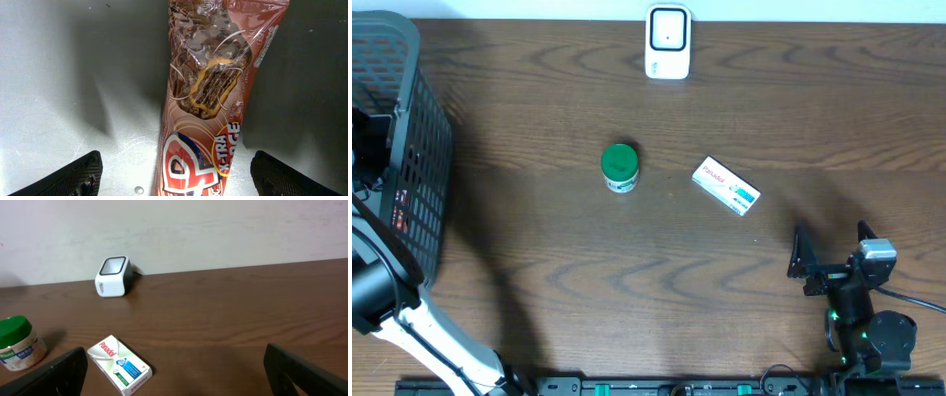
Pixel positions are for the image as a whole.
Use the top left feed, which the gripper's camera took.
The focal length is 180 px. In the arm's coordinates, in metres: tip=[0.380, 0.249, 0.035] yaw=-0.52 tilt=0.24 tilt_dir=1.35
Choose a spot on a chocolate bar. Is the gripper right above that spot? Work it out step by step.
Chocolate bar: pixel (206, 93)
Spot straight below the gripper: (174, 160)
Gap right in the picture: about 0.016 m
Gap up in the picture: about 0.039 m
Picture right, in the arm's axes = (cos(yaw), sin(yaw)) = (cos(-0.52), sin(-0.52)) = (0.868, -0.497)
Picture up, in the arm's axes = (-sin(yaw), cos(yaw)) = (0.497, 0.868)
Move = gap right * picture right + gap up * picture up = 0.016 * (0.868, -0.497) + 0.039 * (0.497, 0.868) = (0.033, 0.026) m
Target = tip + move = (0.380, 0.249) + (0.033, 0.026) = (0.413, 0.275) m
Length of the move = sqrt(0.033^2 + 0.026^2) = 0.042 m
Lined up (within 0.02 m)? 0.042 >= 0.02, so no
